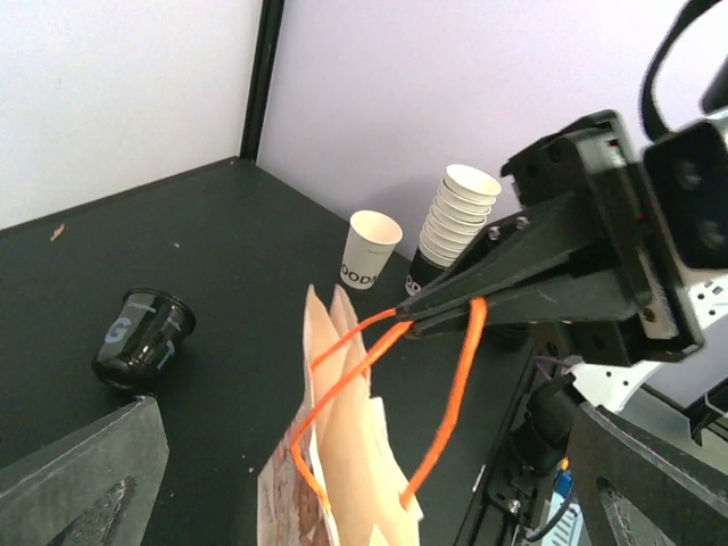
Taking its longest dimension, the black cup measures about 4.5 in.
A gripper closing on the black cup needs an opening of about 2.9 in.
